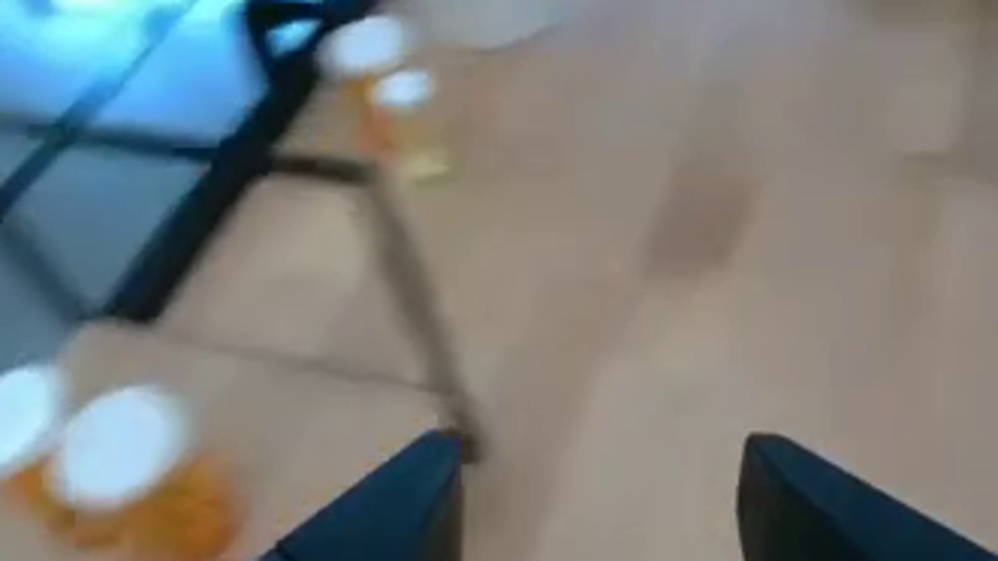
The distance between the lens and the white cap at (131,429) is 34.2 centimetres.
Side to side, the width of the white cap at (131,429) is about 4.8 centimetres.
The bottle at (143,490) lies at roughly 32.9 centimetres from the camera.
